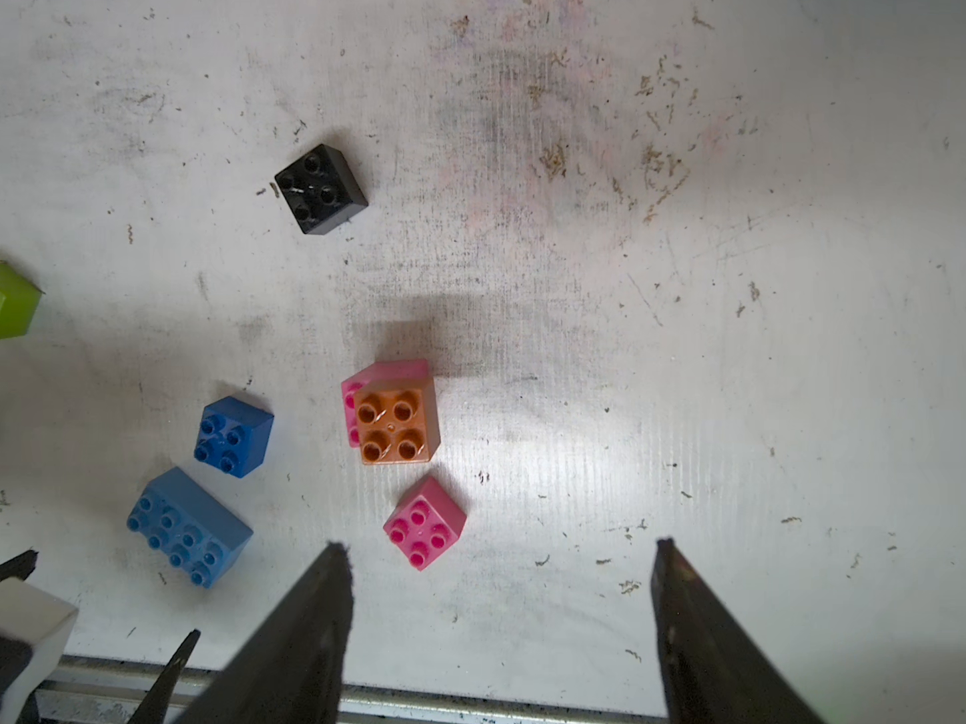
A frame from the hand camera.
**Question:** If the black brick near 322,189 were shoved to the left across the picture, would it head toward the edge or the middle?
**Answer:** The edge.

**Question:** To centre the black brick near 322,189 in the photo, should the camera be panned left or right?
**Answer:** Left.

